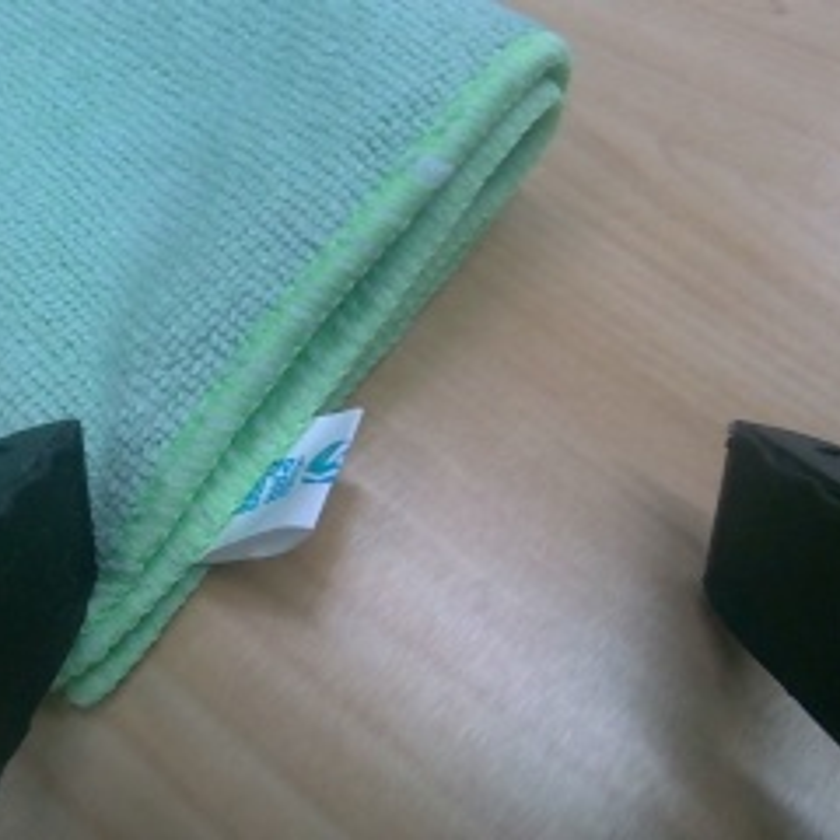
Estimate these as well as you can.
If I'm looking through this camera, how far away is the folded mint-green microfibre cloth at <103, 243>?
=> 10.0cm
length the small white care label at <295, 491> please
=> 2.2cm
From the small white care label at <295, 491>, how far is the folded mint-green microfibre cloth at <103, 243>?
=> 4.2cm
